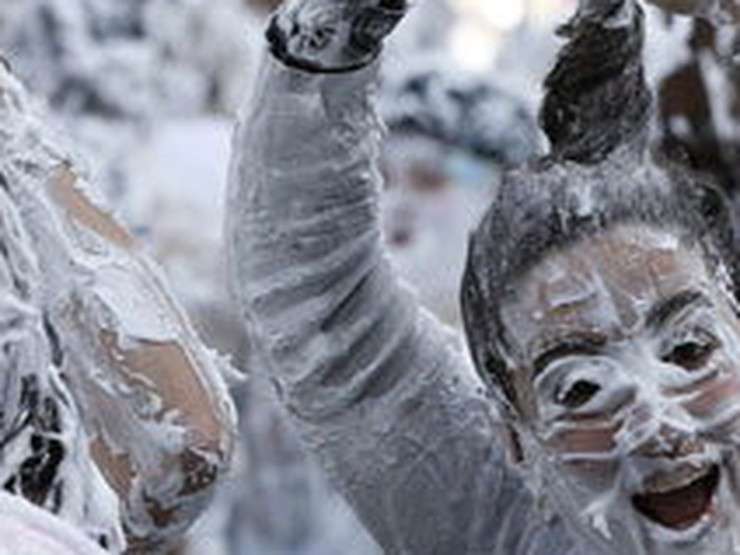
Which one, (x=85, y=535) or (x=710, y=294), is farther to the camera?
(x=710, y=294)

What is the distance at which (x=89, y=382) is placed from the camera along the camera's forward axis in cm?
640

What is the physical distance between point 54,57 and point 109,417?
6352 mm

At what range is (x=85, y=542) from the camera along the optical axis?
4.76 meters

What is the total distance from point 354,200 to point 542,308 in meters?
0.28

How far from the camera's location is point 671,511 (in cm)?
630

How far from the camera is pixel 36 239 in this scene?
649cm

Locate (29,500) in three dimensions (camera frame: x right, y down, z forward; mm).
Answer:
(-253, 166, 5221)

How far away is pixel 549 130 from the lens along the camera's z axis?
6.68 metres

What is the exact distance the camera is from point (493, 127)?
12.4m

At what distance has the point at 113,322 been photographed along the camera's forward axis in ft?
20.9

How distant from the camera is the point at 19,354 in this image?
477 cm

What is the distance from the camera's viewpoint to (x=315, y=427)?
6.85 m

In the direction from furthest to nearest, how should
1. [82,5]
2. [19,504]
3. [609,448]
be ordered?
[82,5], [609,448], [19,504]

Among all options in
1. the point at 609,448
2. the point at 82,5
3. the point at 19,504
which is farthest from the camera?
the point at 82,5

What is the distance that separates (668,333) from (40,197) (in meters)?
0.62

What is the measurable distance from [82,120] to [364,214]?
5968 mm

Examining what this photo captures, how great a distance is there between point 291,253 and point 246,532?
650cm

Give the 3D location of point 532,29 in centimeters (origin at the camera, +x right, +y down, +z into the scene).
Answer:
(36, -56, 1577)

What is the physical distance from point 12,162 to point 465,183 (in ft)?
19.3

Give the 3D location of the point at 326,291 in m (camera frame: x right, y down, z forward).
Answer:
(-0.04, 0.01, 6.72)

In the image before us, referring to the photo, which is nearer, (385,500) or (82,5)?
(385,500)
